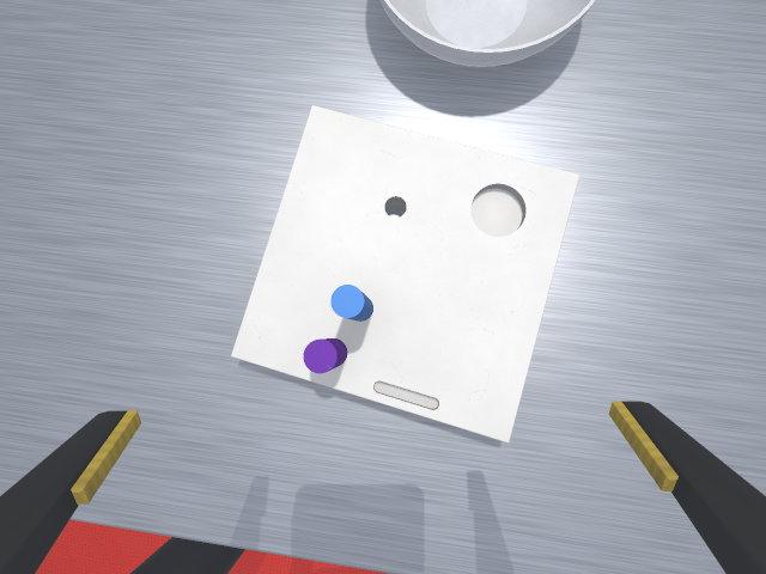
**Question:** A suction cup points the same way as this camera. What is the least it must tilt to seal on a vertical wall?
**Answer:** 83 degrees

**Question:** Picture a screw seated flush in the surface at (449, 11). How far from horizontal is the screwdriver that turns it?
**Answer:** 90 degrees

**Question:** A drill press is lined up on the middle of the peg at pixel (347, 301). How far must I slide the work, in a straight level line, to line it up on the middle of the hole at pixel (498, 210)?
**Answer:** 4.2 inches

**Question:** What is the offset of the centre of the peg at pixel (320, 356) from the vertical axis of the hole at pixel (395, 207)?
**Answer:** 3.9 inches

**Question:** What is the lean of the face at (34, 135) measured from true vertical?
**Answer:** 90 degrees

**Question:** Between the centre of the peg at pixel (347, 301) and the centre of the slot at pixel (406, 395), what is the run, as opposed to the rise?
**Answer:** 2.4 inches

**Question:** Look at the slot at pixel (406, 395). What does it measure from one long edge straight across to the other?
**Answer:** 0.3 inches

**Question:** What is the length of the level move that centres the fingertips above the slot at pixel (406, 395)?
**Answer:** 0.8 inches

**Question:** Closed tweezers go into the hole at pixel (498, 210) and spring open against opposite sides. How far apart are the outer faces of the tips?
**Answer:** 1.3 inches

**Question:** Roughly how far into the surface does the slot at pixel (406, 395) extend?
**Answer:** 0.2 inches

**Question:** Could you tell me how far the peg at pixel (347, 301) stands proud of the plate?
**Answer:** 2.4 inches

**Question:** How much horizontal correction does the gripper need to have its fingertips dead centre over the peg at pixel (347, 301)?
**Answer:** 1.6 inches

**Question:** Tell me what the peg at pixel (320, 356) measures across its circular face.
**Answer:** 0.7 inches

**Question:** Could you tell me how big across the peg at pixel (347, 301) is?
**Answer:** 0.6 inches

